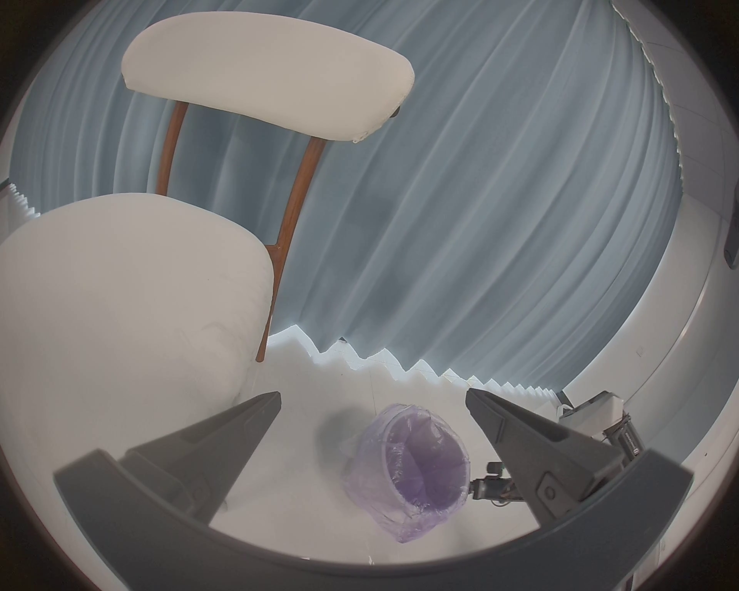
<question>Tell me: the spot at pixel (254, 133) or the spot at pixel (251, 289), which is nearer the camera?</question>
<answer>The spot at pixel (251, 289)</answer>
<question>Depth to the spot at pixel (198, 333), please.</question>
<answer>About 11.6 centimeters</answer>
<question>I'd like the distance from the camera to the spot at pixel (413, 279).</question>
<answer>About 57.4 centimeters</answer>
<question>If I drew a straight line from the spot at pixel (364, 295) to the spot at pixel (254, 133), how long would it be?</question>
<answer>About 52.3 centimeters</answer>
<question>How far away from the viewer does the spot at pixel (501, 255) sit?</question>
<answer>About 55.3 centimeters</answer>
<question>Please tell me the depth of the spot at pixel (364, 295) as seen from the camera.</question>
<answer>About 63.3 centimeters</answer>
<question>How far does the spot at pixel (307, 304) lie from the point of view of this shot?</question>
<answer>About 67.0 centimeters</answer>
